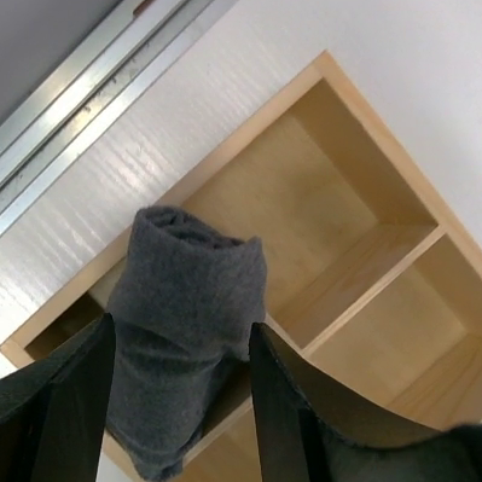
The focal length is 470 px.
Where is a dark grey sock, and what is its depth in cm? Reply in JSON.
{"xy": [187, 296], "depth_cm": 15.1}
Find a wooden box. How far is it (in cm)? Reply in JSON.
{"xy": [346, 196], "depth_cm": 22.1}
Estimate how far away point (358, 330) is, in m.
0.23
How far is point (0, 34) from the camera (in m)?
0.18
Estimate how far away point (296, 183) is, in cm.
21.9
